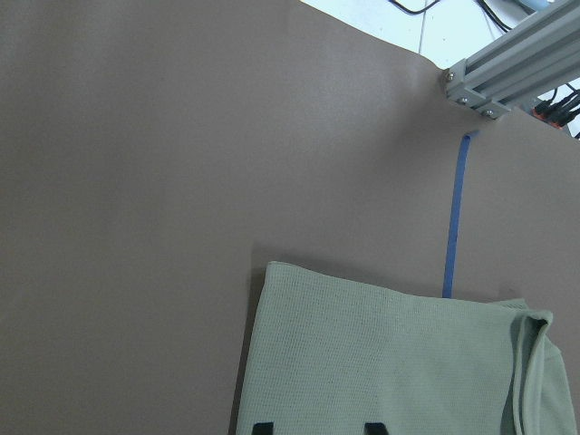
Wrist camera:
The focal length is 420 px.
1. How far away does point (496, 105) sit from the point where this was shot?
Around 15.8 in
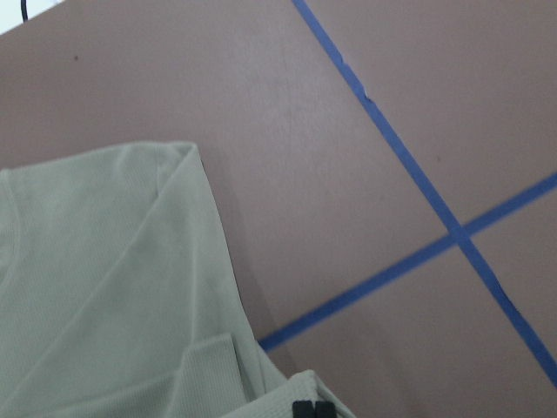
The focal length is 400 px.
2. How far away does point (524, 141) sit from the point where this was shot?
Around 12.3 in
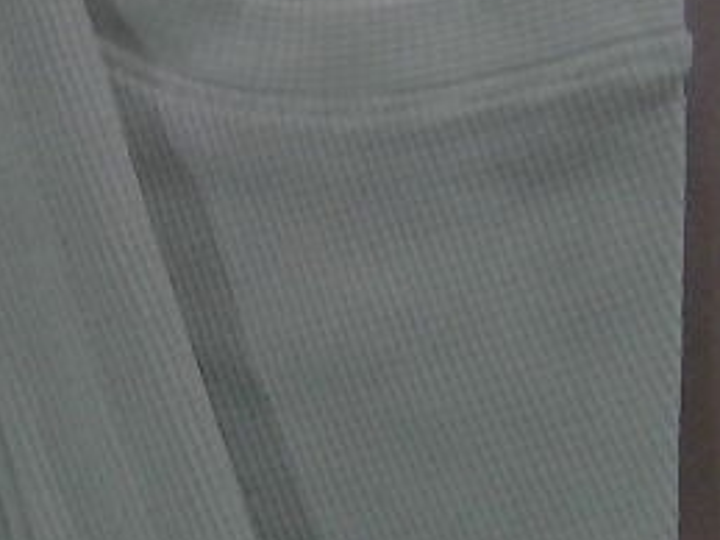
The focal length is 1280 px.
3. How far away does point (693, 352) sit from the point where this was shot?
Around 8.9 in
